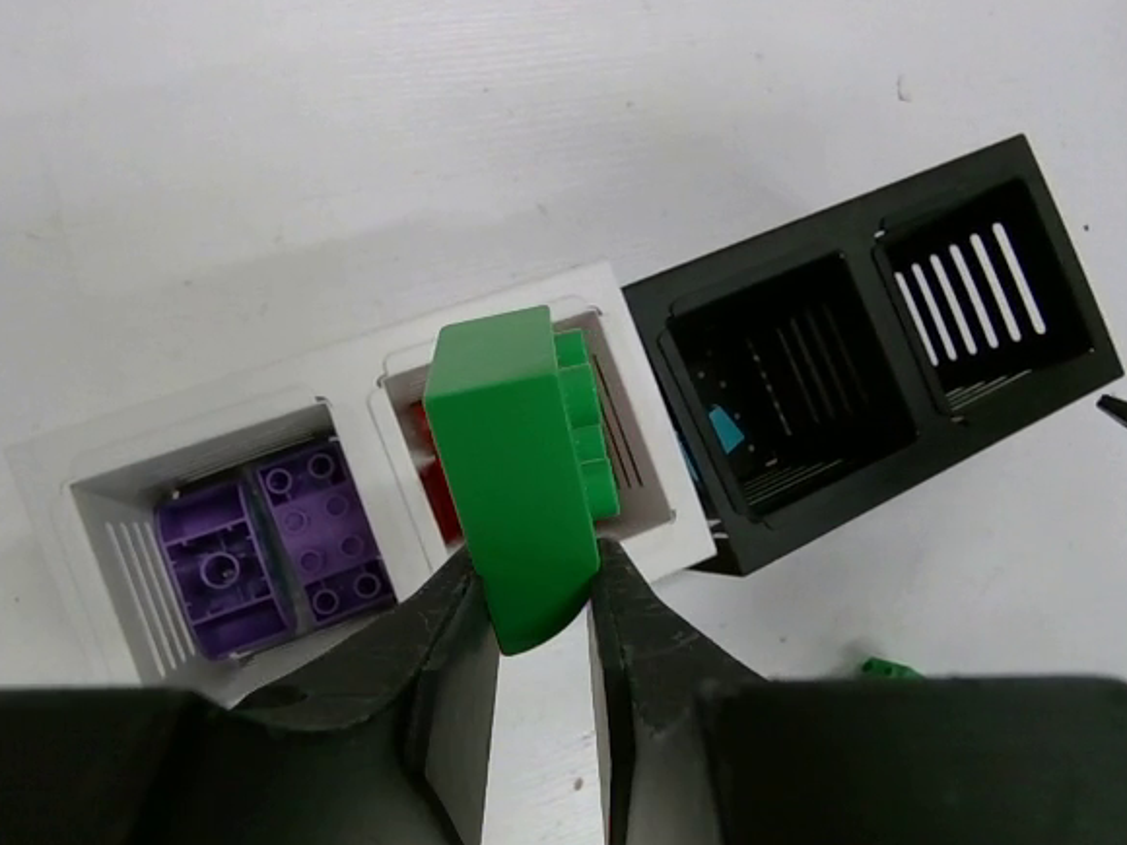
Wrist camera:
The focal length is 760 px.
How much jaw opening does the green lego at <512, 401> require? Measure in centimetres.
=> 2.5 centimetres.
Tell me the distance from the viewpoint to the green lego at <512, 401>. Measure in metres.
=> 0.105 metres.
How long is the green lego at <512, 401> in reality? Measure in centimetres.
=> 5.1 centimetres.
